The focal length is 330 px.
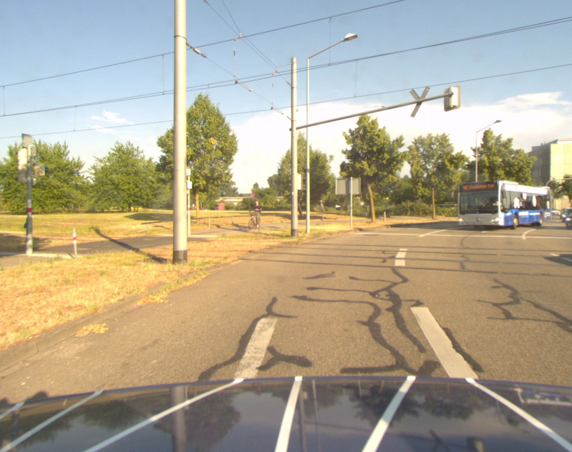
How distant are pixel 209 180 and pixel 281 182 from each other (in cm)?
1224

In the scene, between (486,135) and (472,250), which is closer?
(472,250)

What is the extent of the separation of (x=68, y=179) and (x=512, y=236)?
4918cm

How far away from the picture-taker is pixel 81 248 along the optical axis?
1425cm

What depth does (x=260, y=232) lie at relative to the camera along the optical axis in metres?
20.2

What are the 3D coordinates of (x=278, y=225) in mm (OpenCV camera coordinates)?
(-496, -87, 25805)

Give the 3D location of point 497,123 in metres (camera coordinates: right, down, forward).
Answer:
(21.38, -10.34, 32.32)

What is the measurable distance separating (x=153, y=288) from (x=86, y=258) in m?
5.94

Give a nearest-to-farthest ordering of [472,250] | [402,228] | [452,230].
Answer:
[472,250], [452,230], [402,228]

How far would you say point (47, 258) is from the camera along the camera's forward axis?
435 inches

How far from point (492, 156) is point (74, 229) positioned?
40.3 meters

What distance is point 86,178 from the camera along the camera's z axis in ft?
153

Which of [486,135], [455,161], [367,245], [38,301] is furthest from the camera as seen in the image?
[486,135]

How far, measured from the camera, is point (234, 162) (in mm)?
24688

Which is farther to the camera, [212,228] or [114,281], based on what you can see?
[212,228]

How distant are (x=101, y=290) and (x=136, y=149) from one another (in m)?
45.9

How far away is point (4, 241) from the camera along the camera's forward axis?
1678 centimetres

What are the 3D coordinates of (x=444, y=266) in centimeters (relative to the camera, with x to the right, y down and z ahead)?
(432, 110, 893)

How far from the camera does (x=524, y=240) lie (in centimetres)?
1477

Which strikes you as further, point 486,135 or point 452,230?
point 486,135

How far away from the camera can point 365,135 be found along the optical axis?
26.2m

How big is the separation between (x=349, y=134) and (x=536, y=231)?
592 inches

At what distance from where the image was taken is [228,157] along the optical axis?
24.2m
